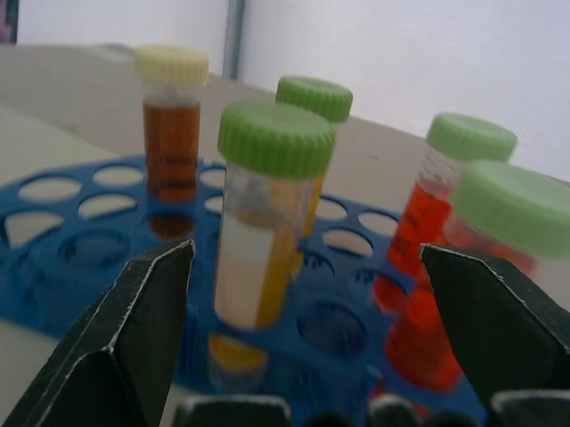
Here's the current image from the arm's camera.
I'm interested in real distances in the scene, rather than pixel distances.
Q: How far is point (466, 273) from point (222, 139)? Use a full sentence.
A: The distance of point (466, 273) from point (222, 139) is about 2.7 inches.
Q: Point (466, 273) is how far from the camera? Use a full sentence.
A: The distance from the camera to point (466, 273) is 3.2 inches.
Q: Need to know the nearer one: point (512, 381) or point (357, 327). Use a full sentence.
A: In the comparison between point (512, 381) and point (357, 327), the closer to the camera is point (512, 381).
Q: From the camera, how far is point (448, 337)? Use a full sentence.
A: The range from the camera to point (448, 337) is 3.5 inches.
